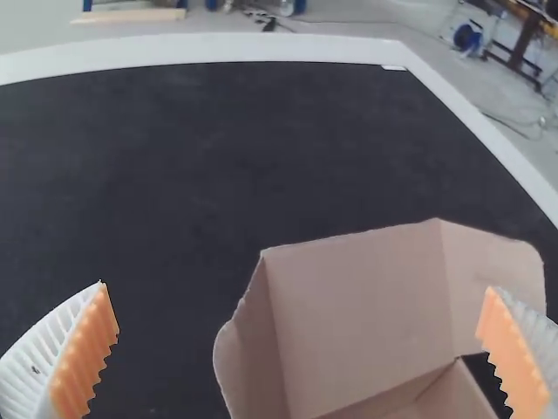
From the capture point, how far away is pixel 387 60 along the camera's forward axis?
42.95 inches

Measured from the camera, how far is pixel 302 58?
0.98m

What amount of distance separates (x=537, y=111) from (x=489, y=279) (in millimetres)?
3720

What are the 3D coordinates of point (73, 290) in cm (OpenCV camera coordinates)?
(-23.5, 7.4, 44.2)

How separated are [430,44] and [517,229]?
3.64 m

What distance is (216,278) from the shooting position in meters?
0.51

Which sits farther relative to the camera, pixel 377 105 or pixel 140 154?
pixel 377 105

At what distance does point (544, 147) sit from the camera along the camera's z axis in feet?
9.68

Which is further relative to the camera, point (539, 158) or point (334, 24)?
point (334, 24)

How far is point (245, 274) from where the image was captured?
0.52m

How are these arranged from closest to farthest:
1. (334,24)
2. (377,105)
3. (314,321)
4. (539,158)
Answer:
(314,321)
(377,105)
(539,158)
(334,24)

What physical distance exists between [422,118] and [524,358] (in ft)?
2.82

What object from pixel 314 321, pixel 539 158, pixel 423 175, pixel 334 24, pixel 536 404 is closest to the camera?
pixel 536 404

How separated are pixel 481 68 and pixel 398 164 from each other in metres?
3.63

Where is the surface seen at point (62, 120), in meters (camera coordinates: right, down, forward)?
(-0.363, -0.148, 0.636)

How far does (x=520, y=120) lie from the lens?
3168 mm

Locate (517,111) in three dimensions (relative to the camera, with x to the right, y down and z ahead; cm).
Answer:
(167.7, -82.8, 329.7)

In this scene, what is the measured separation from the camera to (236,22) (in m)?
3.15

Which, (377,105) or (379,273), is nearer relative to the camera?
(379,273)

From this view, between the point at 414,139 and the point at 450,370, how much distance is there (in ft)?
1.69

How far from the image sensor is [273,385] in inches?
11.45

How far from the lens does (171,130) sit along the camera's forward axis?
0.68 m

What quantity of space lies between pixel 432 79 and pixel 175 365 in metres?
0.92
